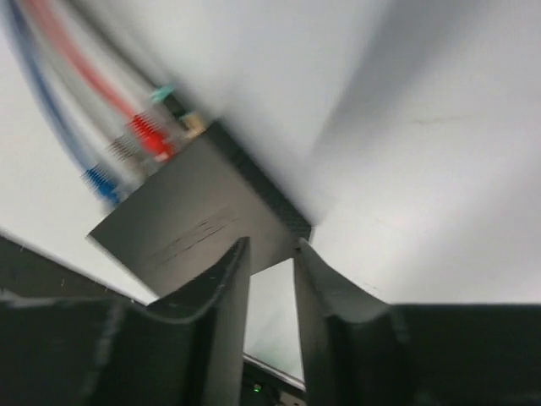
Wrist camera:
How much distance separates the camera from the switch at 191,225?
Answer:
24.1 cm
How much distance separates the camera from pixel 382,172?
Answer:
20.6 cm
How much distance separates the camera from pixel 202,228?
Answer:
24.0 cm
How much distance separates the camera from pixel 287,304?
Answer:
30.1 cm
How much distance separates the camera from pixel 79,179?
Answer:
28.2 cm
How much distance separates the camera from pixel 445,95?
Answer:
17.2 cm
